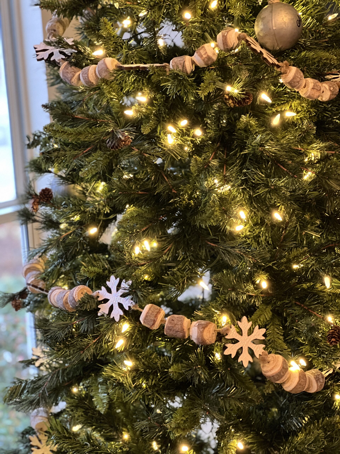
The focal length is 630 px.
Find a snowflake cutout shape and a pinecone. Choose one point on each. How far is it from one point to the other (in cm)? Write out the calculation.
Snowflake cutout shape: pixel (244, 341), depth ≈ 93.8 cm
Pinecone: pixel (238, 102), depth ≈ 97.4 cm
Difference in the image plane ≈ 36.6 cm
Depth difference = 97.4 − 93.8 = 3.6 cm
Total distance = √(difference in the image plane² + depth difference²) = √(36.6² + 3.6²) = 36.8 cm
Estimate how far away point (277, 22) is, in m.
0.936
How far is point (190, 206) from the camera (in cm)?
104.3
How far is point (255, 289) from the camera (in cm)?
99.4
